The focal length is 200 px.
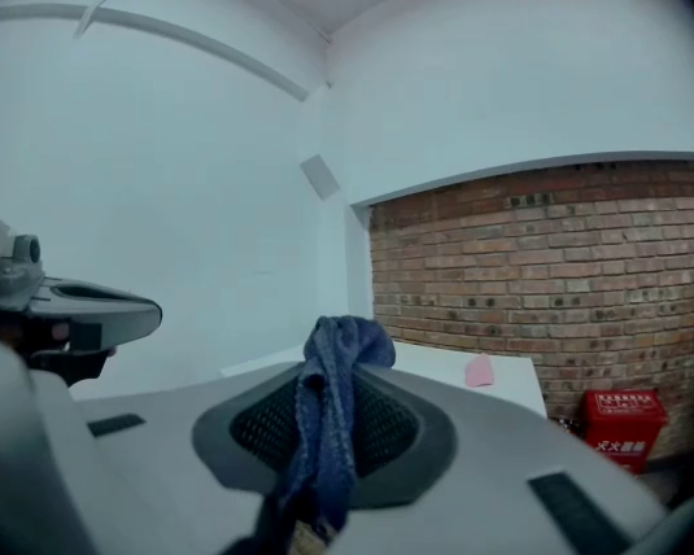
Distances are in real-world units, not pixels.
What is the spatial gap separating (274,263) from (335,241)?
34.1 centimetres

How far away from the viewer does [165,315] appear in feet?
1.541

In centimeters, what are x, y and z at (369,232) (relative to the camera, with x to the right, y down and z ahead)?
(13.1, -25.9, 111.9)

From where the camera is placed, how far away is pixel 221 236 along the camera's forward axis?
62.6cm

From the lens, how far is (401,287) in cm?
100.7

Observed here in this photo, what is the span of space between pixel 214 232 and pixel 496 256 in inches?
44.33

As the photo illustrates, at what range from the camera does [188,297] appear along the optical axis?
53.4 cm

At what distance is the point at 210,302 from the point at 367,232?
2.859 feet

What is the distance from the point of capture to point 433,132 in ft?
2.294

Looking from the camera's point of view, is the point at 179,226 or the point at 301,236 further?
the point at 301,236

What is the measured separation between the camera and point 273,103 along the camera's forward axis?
30.47 inches

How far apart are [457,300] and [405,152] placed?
714mm

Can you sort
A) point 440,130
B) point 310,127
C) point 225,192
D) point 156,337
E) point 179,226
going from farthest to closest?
point 310,127 > point 440,130 > point 225,192 > point 179,226 > point 156,337

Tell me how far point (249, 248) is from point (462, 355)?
0.882 m

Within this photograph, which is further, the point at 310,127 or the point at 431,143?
the point at 310,127

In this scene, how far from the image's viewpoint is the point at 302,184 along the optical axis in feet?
3.084

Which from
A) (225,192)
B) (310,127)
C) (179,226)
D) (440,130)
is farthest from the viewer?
(310,127)

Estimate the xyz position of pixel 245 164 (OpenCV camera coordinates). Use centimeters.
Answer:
(-42.5, -48.5, 69.0)

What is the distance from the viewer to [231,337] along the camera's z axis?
645 mm

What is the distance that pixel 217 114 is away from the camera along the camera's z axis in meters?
0.562

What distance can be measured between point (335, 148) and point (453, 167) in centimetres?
59.8

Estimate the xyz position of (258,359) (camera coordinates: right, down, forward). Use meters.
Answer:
(-0.303, 0.292, 0.618)
